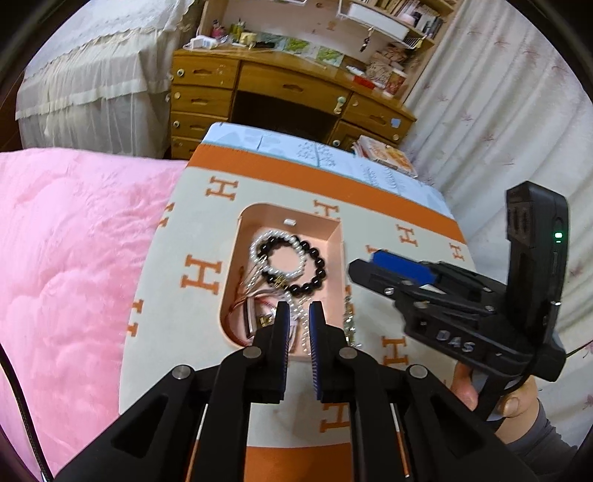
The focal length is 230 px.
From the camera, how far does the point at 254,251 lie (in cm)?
27.4

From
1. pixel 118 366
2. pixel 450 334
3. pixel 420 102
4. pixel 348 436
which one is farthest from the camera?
pixel 420 102

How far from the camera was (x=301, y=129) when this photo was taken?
3.378ft

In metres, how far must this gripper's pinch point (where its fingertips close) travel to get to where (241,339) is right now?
0.128

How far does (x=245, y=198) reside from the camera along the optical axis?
33.7 centimetres

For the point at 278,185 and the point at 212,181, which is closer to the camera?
the point at 212,181

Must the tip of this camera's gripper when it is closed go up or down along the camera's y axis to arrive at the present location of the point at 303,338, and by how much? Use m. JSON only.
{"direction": "down", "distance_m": 0.065}

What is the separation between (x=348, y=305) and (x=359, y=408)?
24.6 cm

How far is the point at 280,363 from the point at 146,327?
20.7 cm

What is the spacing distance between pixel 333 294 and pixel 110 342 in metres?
0.373

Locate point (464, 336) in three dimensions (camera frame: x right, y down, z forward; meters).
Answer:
(0.083, 0.041, 0.083)

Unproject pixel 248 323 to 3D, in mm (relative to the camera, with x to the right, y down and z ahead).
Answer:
(-47, 73, 220)

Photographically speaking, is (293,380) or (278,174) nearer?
(293,380)

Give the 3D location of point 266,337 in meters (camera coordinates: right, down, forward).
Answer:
(-0.012, 0.036, 0.091)

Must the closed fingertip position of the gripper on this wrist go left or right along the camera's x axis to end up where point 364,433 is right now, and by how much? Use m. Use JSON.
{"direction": "right", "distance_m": 0.018}

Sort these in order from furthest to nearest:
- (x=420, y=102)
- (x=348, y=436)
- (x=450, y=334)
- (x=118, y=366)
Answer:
(x=420, y=102)
(x=118, y=366)
(x=348, y=436)
(x=450, y=334)

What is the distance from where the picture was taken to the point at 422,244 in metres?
0.413

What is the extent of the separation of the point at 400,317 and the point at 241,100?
1.081 m

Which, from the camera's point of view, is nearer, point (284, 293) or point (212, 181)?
point (284, 293)

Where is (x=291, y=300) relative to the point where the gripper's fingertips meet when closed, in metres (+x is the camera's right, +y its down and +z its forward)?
(-0.003, 0.024, 0.137)

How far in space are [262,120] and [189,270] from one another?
1020 mm

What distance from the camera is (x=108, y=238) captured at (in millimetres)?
351

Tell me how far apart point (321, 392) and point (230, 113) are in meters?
1.148

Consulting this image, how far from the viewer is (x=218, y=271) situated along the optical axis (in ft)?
0.868

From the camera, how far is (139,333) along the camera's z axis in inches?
7.73

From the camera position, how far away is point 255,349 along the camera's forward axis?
7.8cm

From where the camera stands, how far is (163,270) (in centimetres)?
24.2
